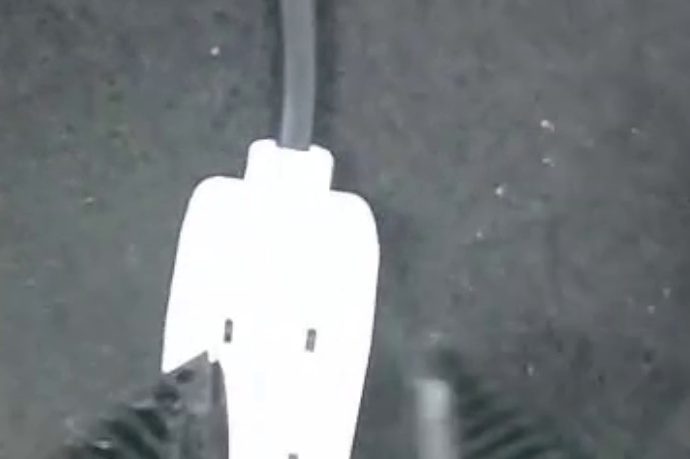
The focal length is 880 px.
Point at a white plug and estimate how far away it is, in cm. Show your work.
Position in the image: (278, 254)
Opposite edges: (167, 312), (370, 341)
Apparent span = sqrt((370 - 167)**2 + (341 - 312)**2) = 205 px
Physical span ~ 3.2 cm
Distance = focal length * physical span / apparent span = 880 * 3.2 / 205 = 13.7 cm
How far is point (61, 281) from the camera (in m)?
0.142
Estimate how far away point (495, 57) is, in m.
0.127
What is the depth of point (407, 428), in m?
0.156
